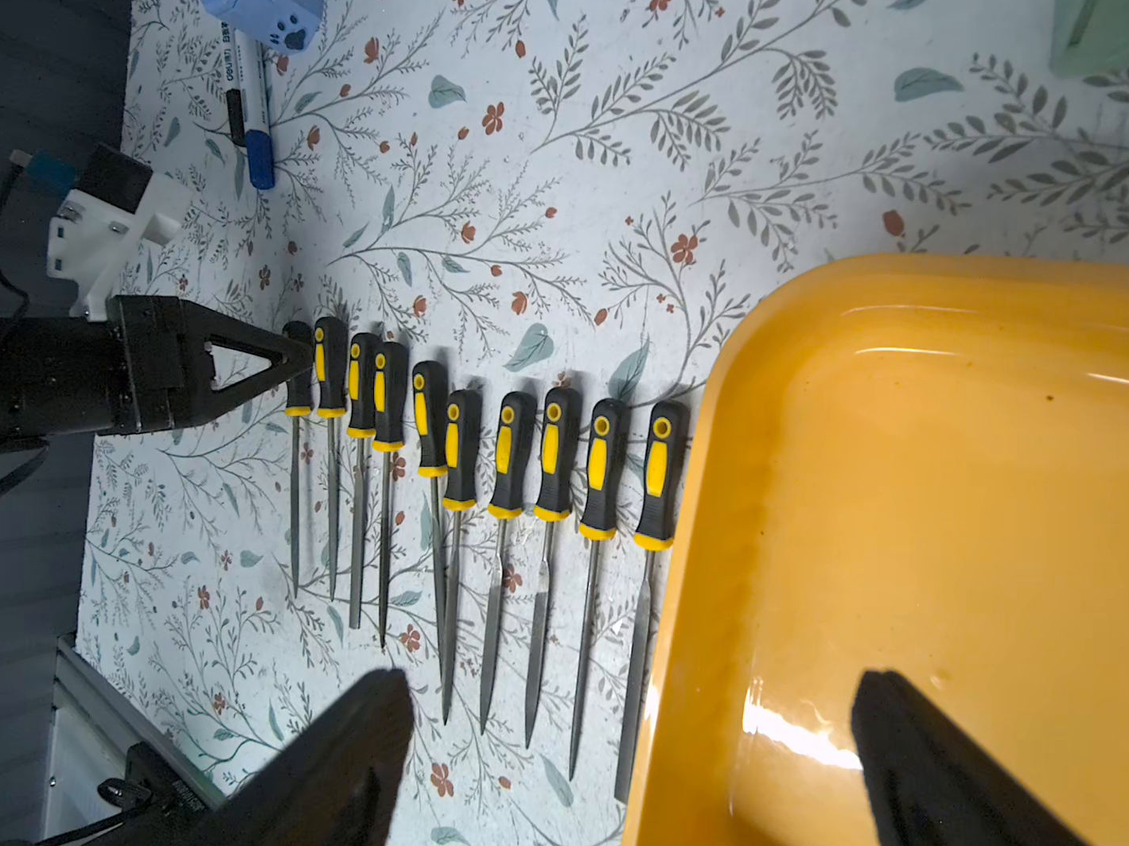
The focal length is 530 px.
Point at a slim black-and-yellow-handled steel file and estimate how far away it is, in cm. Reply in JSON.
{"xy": [668, 414], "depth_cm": 23.2}
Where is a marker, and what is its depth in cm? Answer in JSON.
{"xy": [249, 56], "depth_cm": 41.0}
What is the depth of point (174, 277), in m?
0.480
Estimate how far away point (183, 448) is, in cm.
46.2
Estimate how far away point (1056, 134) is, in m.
0.182
